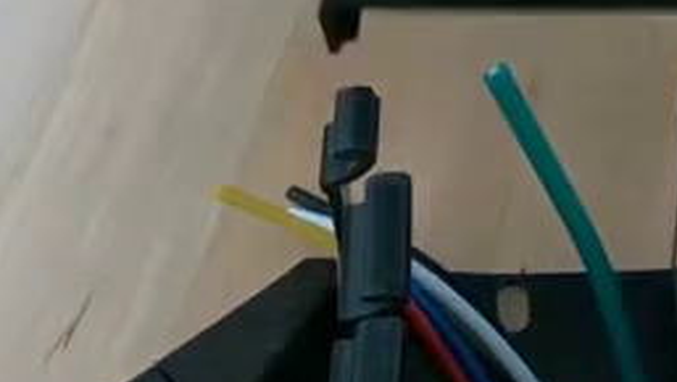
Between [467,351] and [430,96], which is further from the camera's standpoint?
[430,96]

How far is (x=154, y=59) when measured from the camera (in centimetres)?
15.4

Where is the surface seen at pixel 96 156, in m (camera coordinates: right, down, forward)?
(-0.039, -0.006, 0.146)

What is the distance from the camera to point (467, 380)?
105 millimetres

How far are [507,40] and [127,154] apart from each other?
0.065 metres

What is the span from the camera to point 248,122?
0.144 meters

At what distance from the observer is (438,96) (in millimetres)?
139

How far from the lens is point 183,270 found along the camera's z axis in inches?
5.24

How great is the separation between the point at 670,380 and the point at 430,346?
3.1cm

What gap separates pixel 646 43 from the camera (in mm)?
135

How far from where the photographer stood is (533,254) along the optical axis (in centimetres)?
12.1

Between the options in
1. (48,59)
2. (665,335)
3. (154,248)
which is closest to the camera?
(665,335)

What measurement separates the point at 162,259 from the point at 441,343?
49 millimetres

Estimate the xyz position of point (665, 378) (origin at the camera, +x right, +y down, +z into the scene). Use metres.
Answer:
(0.041, 0.024, 0.104)

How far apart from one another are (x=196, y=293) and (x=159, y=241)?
1.1 cm

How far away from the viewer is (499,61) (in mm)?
139

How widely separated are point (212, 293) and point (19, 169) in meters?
0.042

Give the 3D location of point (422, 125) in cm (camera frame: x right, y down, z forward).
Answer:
(1.4, -1.1, 13.6)

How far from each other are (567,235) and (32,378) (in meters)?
0.080

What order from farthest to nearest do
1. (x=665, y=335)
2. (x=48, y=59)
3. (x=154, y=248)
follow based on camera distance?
(x=48, y=59), (x=154, y=248), (x=665, y=335)

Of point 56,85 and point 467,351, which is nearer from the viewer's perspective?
point 467,351

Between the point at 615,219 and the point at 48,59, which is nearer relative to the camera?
the point at 615,219

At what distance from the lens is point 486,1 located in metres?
0.145
